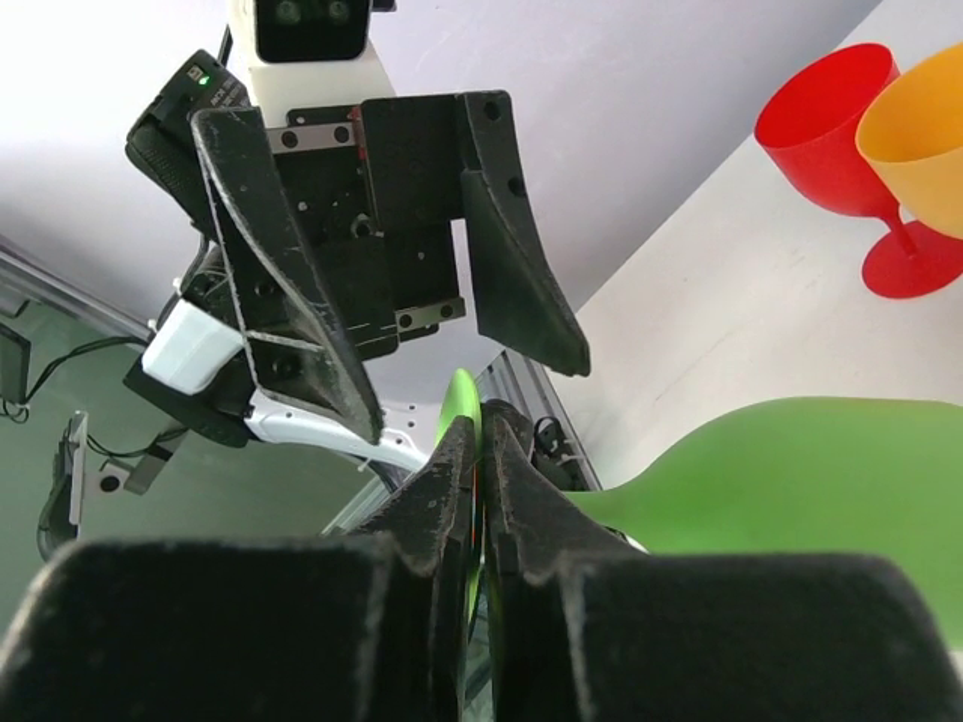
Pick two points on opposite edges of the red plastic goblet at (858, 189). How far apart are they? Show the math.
True span: about 18.3 cm
Edge pixels: (812, 64), (898, 297)
Apparent span = sqrt((898 - 812)^2 + (297 - 64)^2) = 248 px
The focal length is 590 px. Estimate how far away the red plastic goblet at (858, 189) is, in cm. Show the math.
Distance = focal length * true span / apparent span = 590 * 18.3 / 248 = 43.5 cm
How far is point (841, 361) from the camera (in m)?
0.443
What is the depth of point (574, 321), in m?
0.209
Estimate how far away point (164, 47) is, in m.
0.579
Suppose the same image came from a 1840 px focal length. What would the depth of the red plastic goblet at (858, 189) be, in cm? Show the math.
Distance = focal length * true span / apparent span = 1840 * 18.3 / 248 = 135.8 cm
